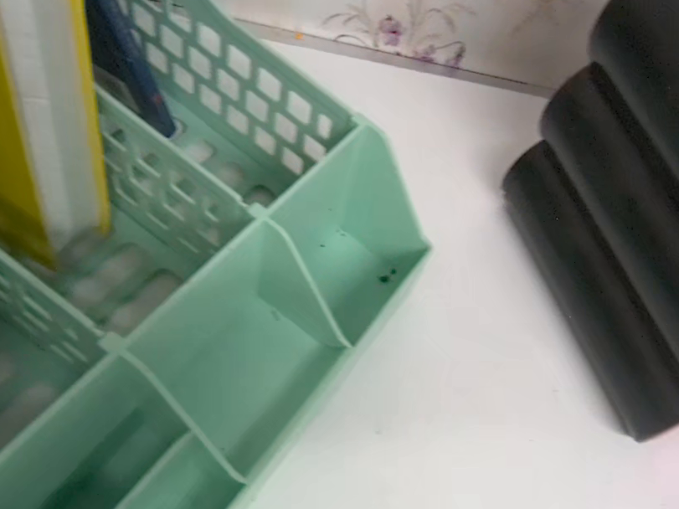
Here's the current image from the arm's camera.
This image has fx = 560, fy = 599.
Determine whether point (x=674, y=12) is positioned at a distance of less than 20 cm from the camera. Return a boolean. false
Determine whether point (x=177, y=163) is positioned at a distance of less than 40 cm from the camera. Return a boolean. true
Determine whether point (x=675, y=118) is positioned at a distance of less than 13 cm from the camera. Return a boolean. false
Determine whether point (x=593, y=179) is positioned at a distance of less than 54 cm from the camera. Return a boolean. true
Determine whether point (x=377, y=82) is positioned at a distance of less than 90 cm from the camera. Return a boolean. true
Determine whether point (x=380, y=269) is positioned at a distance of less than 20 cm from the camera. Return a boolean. false
